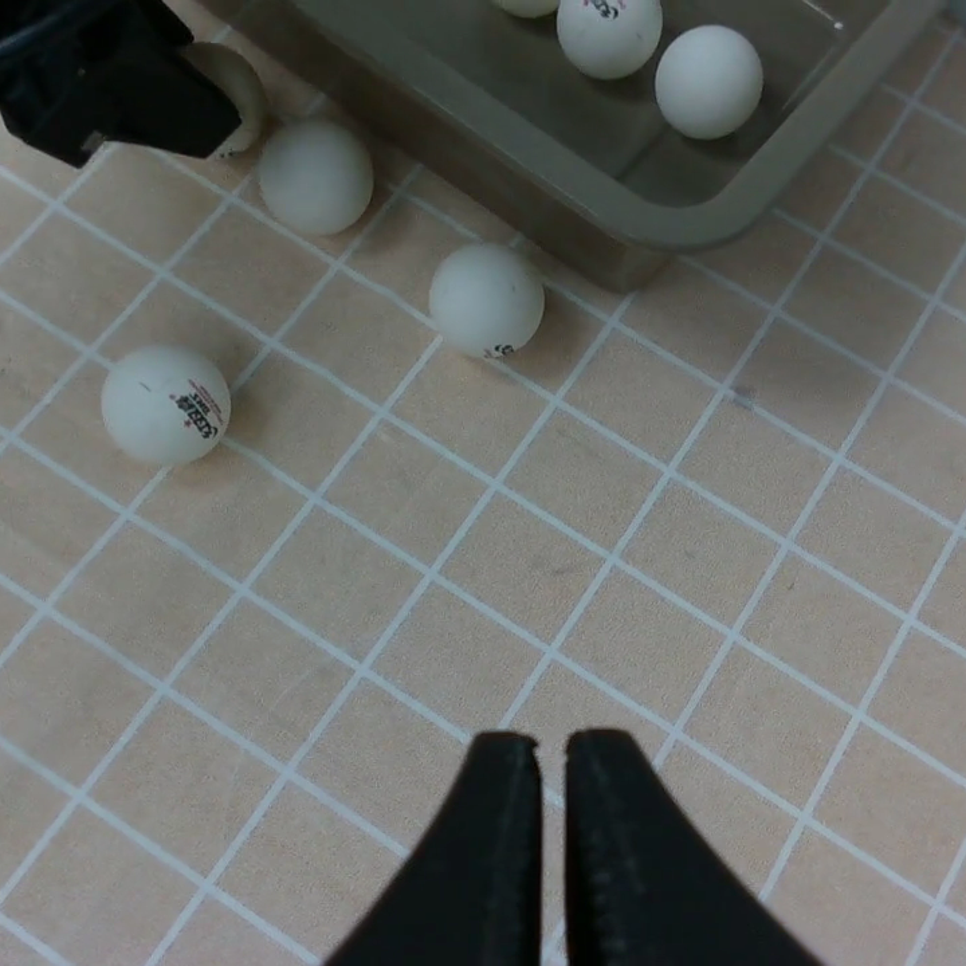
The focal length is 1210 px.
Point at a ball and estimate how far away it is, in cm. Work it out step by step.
Location: (164, 391)
Edges: (101, 405), (230, 405)
Size in pixels = 230 - 101 = 129 px
True size ≈ 3.9 cm
Distance from the camera = focal length · true size / size in pixels = 1210 · 3.9 / 129 = 36.6 cm
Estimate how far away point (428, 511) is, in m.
0.414
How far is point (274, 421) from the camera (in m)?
0.421
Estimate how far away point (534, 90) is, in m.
0.478
